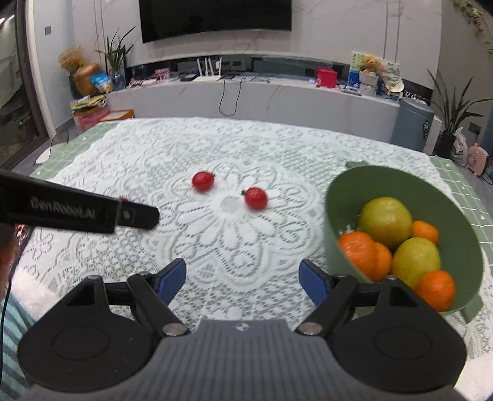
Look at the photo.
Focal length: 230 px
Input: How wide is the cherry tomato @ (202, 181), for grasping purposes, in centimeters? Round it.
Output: 3 centimeters
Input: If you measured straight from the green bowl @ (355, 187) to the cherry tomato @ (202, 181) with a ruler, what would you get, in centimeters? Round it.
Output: 21 centimeters
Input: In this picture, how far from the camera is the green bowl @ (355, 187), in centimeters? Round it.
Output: 25 centimeters
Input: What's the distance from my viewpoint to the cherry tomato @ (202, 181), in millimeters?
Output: 334 millimeters
